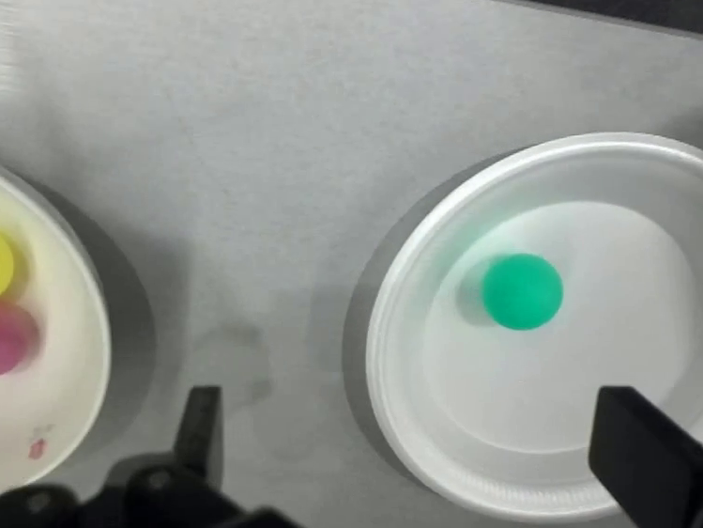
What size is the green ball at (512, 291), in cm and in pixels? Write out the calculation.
Actual size: about 4.0 cm
Endpoints: (480, 291), (562, 291)
Apparent size = 562 - 480 = 82 px
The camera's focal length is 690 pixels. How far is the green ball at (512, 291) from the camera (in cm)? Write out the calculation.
Depth = focal length * actual size / apparent size = 690 * 4.0 / 82 = 33.7 cm
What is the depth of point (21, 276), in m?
0.357
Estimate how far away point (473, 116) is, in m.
0.346
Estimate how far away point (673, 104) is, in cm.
34.6
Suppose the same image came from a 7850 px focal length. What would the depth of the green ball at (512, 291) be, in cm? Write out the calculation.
Depth = focal length * actual size / apparent size = 7850 * 4.0 / 82 = 382.9 cm
